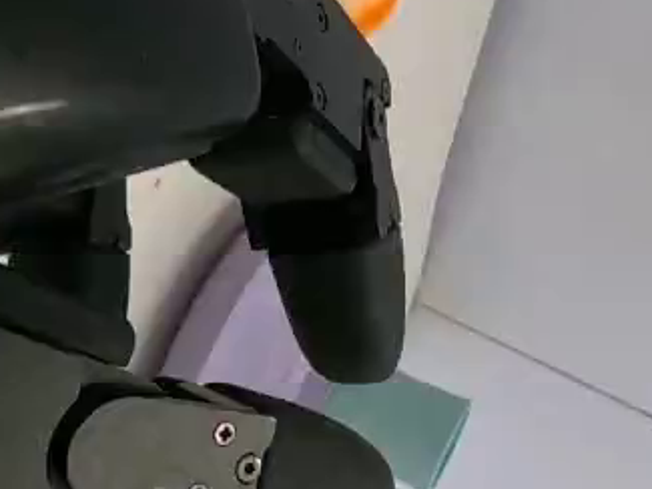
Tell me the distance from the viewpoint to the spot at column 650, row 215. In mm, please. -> 584 millimeters
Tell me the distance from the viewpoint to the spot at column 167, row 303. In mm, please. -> 312 millimeters
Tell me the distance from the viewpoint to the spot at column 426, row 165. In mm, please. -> 589 millimeters
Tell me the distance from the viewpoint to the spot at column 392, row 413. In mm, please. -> 573 millimeters
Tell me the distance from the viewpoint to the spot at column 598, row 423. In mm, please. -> 665 millimeters
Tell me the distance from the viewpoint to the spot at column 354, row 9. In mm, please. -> 259 millimeters
